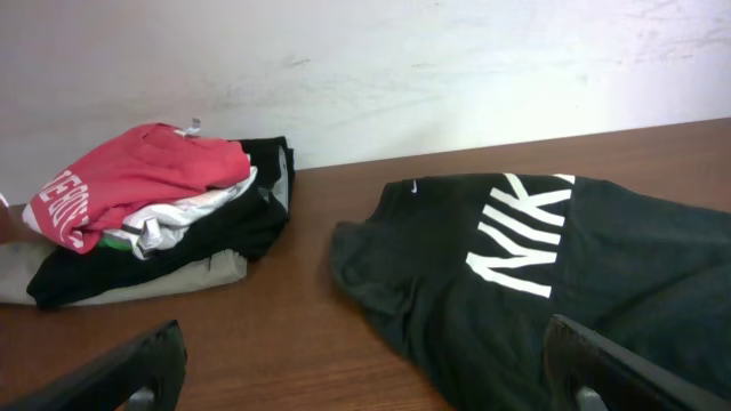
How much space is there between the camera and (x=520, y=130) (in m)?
0.628

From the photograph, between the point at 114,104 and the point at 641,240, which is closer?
the point at 641,240

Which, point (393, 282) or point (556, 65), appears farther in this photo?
point (556, 65)

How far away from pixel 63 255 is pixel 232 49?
13.43 inches

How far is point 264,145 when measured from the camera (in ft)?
1.864

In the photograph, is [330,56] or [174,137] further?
[330,56]

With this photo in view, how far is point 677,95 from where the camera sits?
2.025ft

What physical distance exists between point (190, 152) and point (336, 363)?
0.988 ft

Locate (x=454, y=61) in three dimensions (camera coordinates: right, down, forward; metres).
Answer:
(0.133, -0.224, 0.565)

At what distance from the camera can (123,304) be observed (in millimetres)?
382

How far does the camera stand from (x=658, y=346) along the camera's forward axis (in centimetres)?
27.9

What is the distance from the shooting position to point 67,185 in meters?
0.395

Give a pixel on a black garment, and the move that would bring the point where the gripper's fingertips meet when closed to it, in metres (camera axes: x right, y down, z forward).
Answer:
(257, 211), offset (-0.122, -0.029, 0.321)

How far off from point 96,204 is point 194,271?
0.111 m

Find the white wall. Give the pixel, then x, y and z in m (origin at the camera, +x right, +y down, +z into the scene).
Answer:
(366, 69), at (-0.002, -0.211, 0.563)

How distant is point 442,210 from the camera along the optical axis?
43.5 centimetres

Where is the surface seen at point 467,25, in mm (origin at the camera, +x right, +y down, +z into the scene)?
(148, -268, 542)

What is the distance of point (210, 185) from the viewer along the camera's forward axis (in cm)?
41.5

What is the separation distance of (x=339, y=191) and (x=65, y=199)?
0.322 meters
